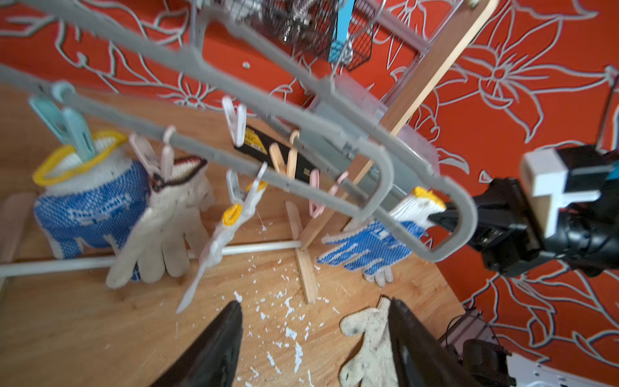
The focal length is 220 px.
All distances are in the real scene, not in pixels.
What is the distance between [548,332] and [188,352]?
86.1 centimetres

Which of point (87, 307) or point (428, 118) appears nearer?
point (87, 307)

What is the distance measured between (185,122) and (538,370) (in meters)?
0.852

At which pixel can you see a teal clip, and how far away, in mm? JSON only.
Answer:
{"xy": [72, 129], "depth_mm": 182}

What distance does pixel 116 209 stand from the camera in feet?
0.804

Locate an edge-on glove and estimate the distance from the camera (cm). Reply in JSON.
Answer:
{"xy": [219, 233], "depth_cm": 25.1}

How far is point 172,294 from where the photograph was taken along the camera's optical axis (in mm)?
334

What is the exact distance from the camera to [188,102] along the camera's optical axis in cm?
60.1

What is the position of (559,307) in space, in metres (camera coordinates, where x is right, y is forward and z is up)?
(0.612, 0.538, -0.280)

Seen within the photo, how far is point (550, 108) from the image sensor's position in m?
0.533

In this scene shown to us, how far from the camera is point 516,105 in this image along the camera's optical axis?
0.584m

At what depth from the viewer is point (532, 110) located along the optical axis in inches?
22.04

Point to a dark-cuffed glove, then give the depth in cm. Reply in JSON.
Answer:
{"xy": [168, 217], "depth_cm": 26.0}

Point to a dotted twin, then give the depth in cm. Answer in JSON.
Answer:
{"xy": [90, 207], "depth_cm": 22.6}

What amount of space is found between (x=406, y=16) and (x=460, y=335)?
2.801ft

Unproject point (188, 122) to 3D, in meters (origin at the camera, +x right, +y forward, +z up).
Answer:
(-0.316, 0.550, 0.155)

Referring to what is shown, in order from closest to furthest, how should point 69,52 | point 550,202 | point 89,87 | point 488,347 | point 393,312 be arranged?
point 393,312 → point 550,202 → point 488,347 → point 69,52 → point 89,87

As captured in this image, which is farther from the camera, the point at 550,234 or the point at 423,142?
the point at 423,142

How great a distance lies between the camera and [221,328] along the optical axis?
75 millimetres

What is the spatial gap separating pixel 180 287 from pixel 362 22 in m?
0.715

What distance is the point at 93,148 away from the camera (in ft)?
0.678
